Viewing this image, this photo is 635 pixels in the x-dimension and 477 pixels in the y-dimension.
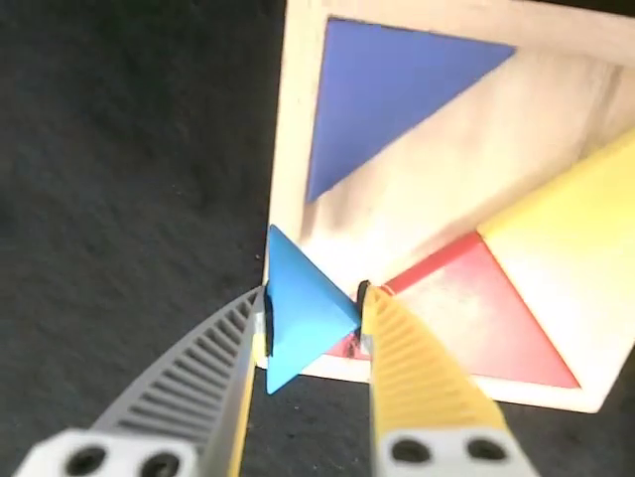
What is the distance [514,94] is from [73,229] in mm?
136

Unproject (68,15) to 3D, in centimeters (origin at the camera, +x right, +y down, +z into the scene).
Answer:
(-6.1, -5.6, 11.6)

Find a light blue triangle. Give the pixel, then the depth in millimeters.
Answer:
[303,313], 116 millimeters

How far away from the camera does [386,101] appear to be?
11.8 cm

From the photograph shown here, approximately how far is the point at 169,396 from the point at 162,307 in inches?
2.88

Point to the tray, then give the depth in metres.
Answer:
(283,149), 0.124 metres

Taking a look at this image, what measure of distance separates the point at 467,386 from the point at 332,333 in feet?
0.123

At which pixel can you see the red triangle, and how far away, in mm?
(476,318), 145 mm

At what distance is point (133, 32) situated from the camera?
4.63 inches

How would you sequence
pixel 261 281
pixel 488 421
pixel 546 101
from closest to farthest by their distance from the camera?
pixel 488 421, pixel 546 101, pixel 261 281

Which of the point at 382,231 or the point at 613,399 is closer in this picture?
the point at 382,231

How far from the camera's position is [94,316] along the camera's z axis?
159mm

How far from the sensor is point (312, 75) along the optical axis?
11.6cm

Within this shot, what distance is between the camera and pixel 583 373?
15.1 centimetres

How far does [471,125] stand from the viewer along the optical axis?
0.122 m

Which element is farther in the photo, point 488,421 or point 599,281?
point 599,281

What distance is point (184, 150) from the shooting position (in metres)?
0.131

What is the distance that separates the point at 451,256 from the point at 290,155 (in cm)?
5.7

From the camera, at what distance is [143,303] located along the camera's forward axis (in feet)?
0.509

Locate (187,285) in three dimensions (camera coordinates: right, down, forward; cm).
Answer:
(-4.0, 1.7, 15.1)
